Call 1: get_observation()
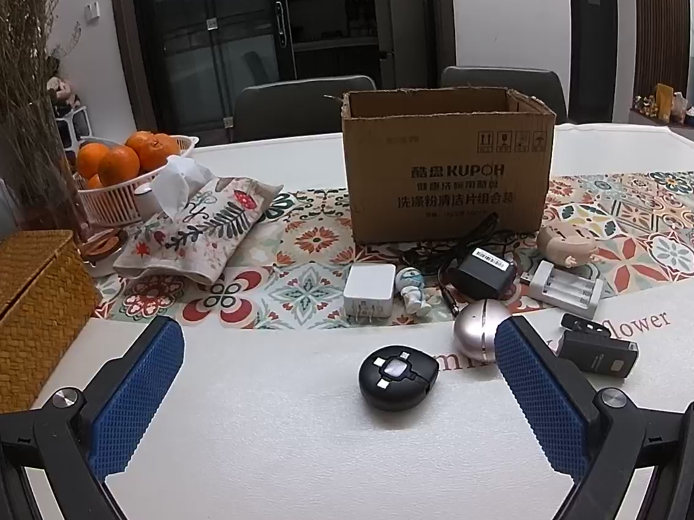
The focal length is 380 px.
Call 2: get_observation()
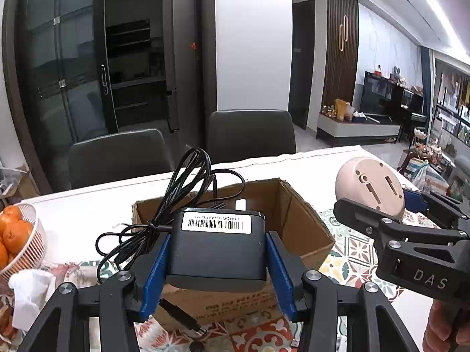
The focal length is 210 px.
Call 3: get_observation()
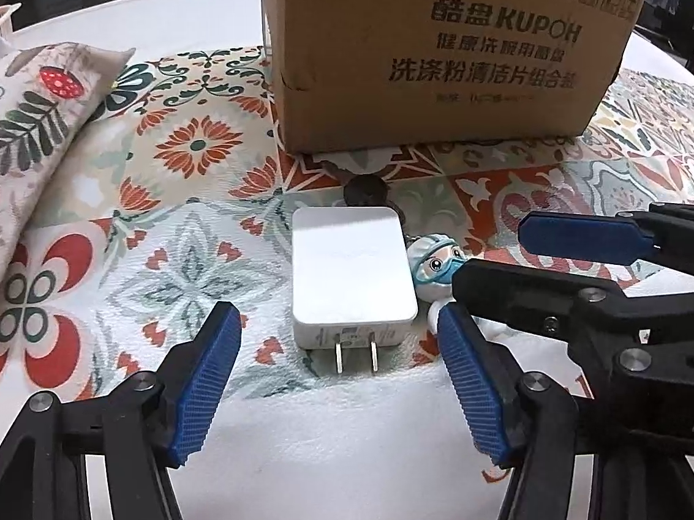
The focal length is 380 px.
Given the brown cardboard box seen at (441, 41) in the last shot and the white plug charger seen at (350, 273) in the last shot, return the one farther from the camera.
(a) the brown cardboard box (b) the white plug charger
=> (a)
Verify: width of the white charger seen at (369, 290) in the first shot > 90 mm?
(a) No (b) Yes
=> (a)
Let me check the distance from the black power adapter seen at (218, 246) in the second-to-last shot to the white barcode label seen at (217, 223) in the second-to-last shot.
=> 12 mm
